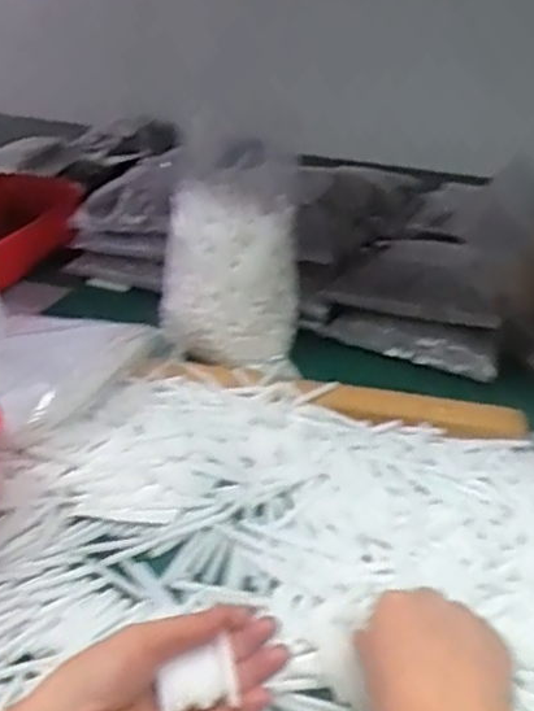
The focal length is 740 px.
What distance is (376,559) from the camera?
53.5 cm

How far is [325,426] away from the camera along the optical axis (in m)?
0.648

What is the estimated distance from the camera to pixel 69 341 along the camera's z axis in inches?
27.83

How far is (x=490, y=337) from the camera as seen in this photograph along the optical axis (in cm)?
73.5

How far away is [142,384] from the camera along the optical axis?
0.701 m

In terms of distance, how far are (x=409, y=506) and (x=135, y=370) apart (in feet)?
0.985

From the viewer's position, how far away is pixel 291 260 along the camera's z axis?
2.414ft

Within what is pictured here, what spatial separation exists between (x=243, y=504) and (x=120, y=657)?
233 mm

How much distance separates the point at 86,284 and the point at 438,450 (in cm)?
52.3

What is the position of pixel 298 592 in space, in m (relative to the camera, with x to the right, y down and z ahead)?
(0.021, 0.163, 0.513)

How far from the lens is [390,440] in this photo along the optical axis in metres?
0.643

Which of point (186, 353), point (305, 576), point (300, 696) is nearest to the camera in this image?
point (300, 696)

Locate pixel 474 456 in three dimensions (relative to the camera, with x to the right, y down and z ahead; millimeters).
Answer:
(172, 83, 618)

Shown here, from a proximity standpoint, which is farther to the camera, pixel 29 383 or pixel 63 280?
pixel 63 280

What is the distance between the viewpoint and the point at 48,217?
37.31 inches

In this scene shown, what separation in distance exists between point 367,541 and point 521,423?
0.652 feet

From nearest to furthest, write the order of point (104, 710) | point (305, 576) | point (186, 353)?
point (104, 710)
point (305, 576)
point (186, 353)

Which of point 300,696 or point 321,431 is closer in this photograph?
point 300,696

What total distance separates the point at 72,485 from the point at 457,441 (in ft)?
1.072

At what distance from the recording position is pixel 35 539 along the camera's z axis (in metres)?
0.566

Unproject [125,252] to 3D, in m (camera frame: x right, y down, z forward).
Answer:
(-0.178, -0.130, 0.927)

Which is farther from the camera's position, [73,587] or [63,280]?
[63,280]

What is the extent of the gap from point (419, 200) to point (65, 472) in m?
0.671
